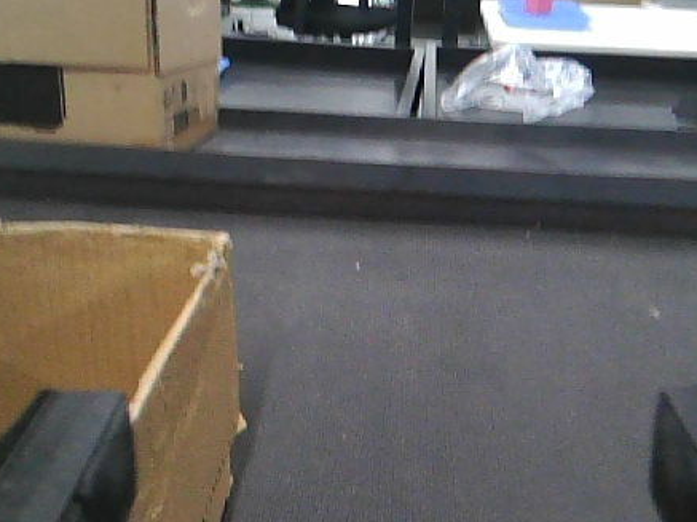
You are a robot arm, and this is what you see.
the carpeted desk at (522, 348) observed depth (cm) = 69
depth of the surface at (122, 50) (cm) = 86
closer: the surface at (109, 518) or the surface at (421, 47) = surface at (109, 518)
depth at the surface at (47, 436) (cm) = 10
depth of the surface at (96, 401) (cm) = 11
